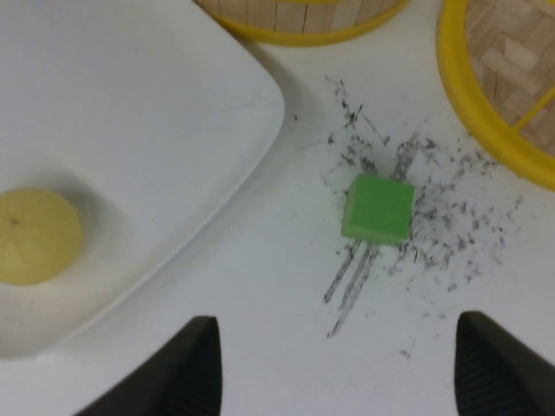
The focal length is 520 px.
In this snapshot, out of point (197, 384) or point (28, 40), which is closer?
point (197, 384)

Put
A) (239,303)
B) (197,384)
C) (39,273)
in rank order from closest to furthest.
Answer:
(197,384) < (39,273) < (239,303)

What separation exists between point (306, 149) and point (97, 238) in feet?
0.466

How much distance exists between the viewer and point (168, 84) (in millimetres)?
350

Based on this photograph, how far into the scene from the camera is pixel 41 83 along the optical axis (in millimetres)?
348

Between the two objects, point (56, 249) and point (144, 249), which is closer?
point (56, 249)

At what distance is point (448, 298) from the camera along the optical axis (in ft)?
1.075

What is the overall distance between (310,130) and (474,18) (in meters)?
0.138

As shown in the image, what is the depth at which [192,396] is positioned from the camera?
0.097 metres

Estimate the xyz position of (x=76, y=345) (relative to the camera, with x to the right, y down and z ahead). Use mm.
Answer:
(-116, 80, 313)

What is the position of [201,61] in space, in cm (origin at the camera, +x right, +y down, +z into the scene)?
(-5.0, -9.6, 35.2)

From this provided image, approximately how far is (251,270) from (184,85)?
0.129m

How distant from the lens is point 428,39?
37.5 centimetres

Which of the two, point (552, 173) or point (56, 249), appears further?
point (552, 173)

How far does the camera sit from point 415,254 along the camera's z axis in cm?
33.4

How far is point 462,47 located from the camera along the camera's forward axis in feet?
1.159

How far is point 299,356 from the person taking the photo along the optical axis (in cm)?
31.6

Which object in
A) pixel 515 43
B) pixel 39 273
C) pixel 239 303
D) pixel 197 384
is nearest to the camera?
pixel 197 384

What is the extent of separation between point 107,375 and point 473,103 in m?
0.285

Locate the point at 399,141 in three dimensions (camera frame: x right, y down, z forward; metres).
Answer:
(0.083, -0.045, 0.354)

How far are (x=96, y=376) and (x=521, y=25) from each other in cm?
35.0

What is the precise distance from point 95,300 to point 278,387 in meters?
0.118

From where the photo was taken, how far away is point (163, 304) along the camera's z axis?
32.1 centimetres
